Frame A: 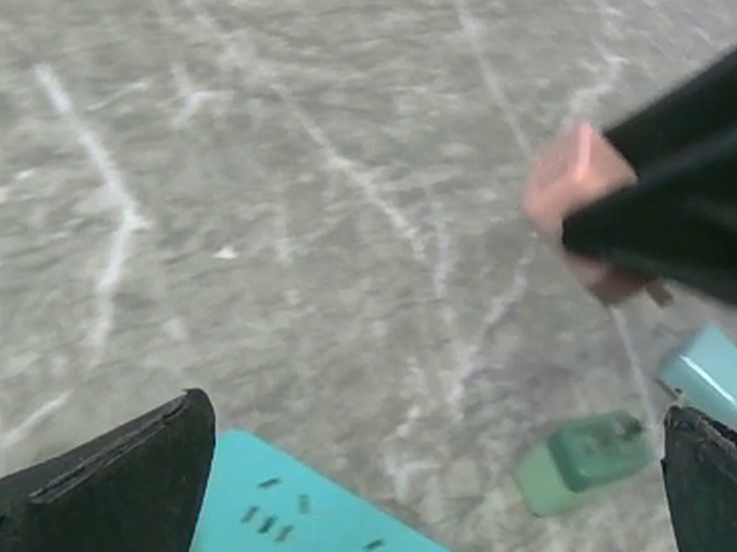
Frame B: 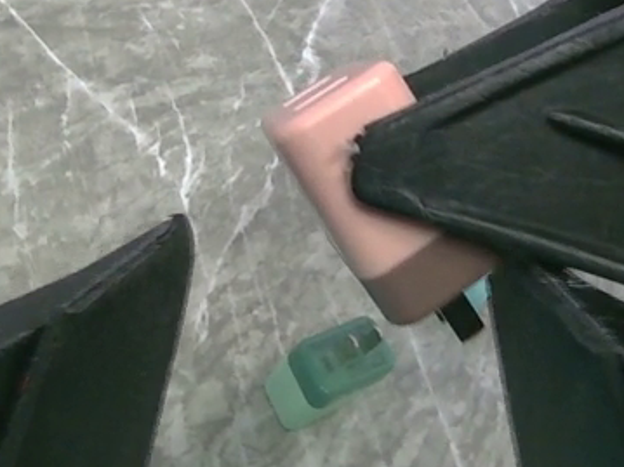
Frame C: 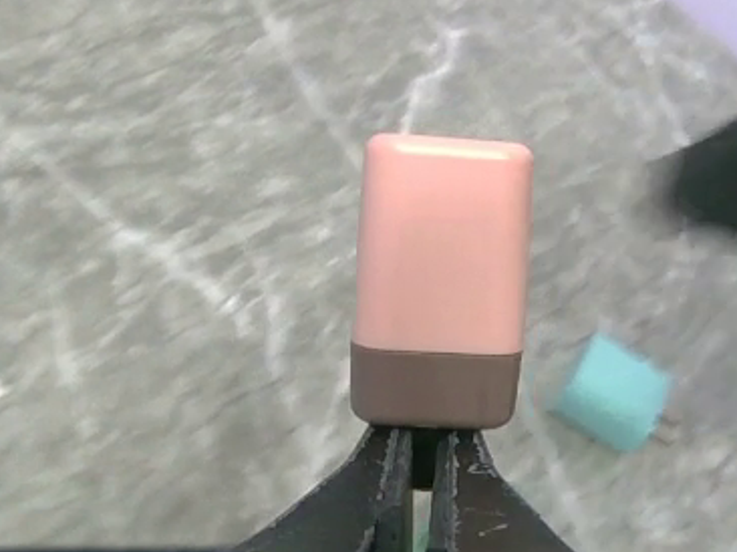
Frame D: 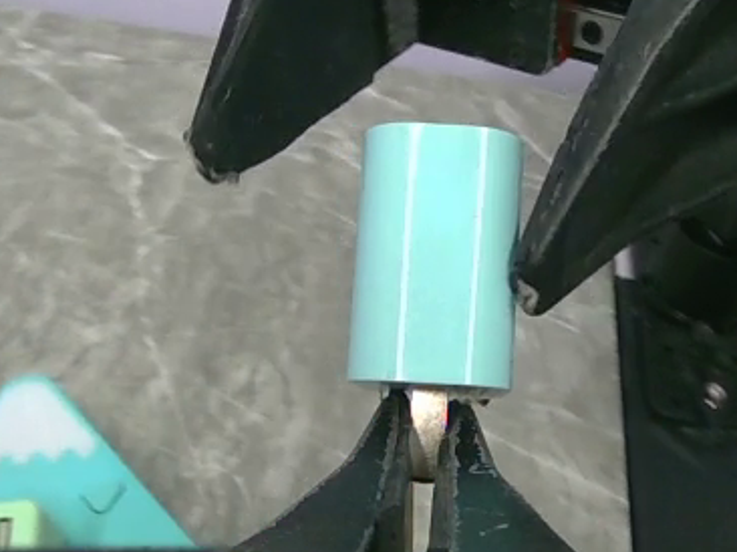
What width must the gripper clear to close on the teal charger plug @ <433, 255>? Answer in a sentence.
The breadth of the teal charger plug @ <433, 255> is about 0.024 metres.
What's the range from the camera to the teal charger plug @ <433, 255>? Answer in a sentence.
The z-distance from the camera to the teal charger plug @ <433, 255> is 0.121 metres.
